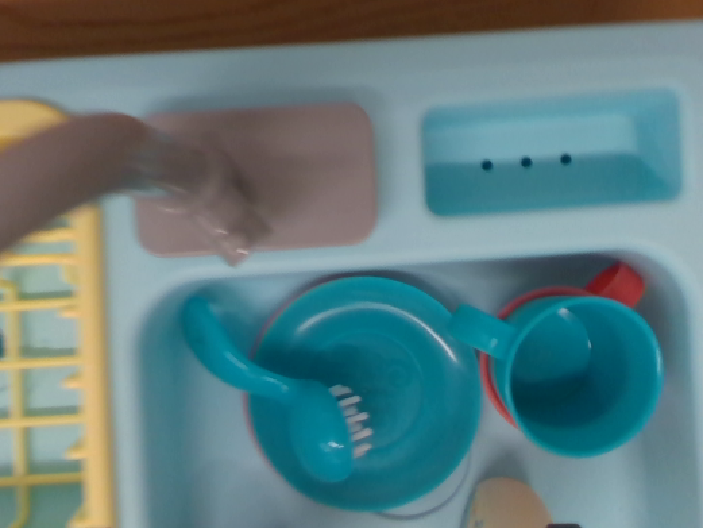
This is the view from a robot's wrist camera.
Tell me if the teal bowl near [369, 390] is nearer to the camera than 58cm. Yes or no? Yes.
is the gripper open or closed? I can't tell, as the gripper's jaws aren't clearly visible.
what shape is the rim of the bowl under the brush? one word Round
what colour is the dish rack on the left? Pale yellow
